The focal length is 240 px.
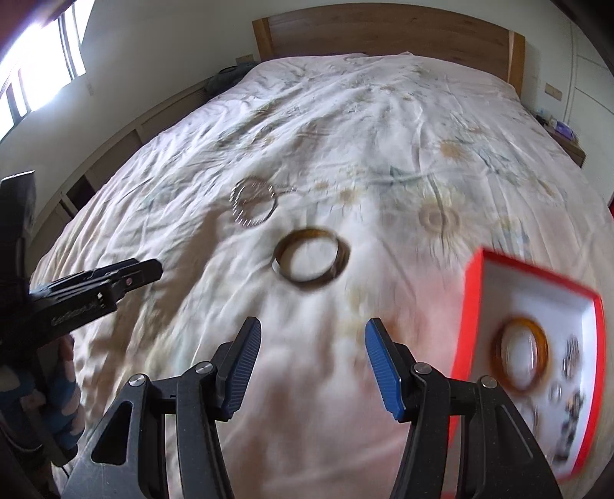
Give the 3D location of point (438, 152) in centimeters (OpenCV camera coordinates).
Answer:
(21.2, -18.5, 33.2)

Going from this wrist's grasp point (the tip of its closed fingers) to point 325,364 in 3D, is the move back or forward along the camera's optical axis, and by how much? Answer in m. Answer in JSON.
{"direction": "forward", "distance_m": 0.050}

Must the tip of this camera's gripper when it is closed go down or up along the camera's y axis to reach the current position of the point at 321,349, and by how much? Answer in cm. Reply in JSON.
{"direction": "down", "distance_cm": 3.6}

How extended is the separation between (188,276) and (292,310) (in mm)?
139

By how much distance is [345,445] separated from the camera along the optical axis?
14.0cm

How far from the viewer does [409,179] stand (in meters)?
0.296

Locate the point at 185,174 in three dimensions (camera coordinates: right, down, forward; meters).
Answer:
(-0.243, -0.166, 0.380)

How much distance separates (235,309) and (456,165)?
0.378 m

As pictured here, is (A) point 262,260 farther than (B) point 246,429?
Yes

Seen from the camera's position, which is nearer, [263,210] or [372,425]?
[372,425]

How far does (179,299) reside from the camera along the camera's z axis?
0.242m

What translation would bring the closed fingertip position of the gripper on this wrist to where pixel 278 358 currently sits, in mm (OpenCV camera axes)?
(-30, 46, 59)

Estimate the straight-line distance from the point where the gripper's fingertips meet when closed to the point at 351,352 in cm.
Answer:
7.0

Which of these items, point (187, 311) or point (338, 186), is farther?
point (338, 186)

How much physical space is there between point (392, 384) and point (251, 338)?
6.3 centimetres

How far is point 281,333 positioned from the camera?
20.2 cm

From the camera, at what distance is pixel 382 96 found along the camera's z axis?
0.550 m

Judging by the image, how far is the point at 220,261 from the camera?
263mm

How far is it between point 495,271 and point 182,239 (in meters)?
0.351

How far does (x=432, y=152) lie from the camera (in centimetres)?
33.4

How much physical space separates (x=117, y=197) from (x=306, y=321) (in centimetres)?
56.9

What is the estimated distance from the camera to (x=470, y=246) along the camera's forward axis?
21.4 cm

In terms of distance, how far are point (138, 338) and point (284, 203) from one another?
249 mm

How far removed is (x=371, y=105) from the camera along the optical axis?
0.495 meters

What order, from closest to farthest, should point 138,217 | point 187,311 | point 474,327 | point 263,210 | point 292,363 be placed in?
point 474,327 < point 292,363 < point 187,311 < point 263,210 < point 138,217

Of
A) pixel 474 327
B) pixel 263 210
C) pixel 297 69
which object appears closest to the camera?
pixel 474 327

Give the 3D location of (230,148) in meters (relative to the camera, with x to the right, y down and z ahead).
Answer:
(-0.172, -0.236, 0.435)
